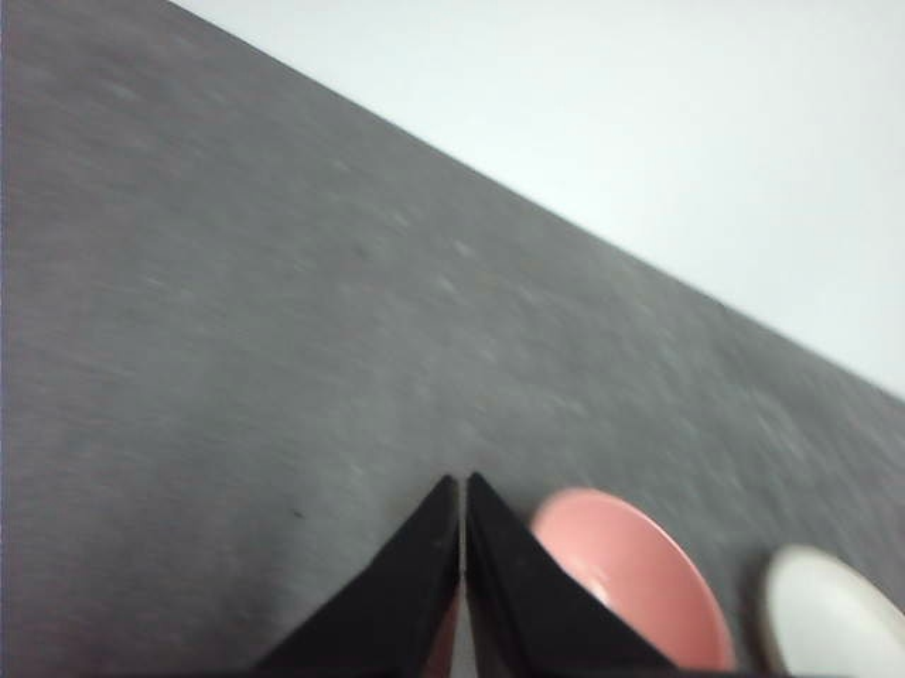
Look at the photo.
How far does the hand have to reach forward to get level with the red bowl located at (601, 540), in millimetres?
197 millimetres
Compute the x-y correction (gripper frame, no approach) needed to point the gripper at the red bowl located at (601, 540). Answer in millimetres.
right: 78 millimetres, down: 164 millimetres
